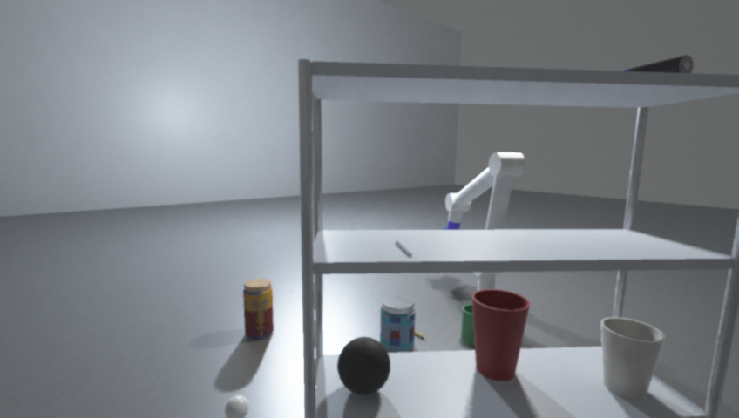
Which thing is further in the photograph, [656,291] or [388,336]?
[656,291]

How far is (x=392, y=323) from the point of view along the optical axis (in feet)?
2.86

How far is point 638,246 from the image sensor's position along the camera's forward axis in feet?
1.40

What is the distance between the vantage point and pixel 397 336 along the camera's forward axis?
873 mm

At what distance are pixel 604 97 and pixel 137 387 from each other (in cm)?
98.5

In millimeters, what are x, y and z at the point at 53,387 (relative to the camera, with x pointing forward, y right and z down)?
(749, -667, 378)

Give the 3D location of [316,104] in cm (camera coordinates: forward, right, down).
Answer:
(46.6, -6.9, -13.7)

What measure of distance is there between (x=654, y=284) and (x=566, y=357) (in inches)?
48.04

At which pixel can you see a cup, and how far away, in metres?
(629, 355), 0.427 metres

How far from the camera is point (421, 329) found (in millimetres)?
1020

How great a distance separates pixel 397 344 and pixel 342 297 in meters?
0.40

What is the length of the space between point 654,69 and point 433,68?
0.830 ft

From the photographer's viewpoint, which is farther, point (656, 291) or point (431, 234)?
point (656, 291)

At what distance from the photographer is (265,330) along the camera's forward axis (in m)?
0.95

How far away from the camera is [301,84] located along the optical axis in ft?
1.04

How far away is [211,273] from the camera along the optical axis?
1478mm

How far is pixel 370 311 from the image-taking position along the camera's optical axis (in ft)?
3.73

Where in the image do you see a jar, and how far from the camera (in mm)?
(397,324), 869 mm

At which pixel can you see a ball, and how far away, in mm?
[363, 366], 414 mm

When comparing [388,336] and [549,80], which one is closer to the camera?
[549,80]
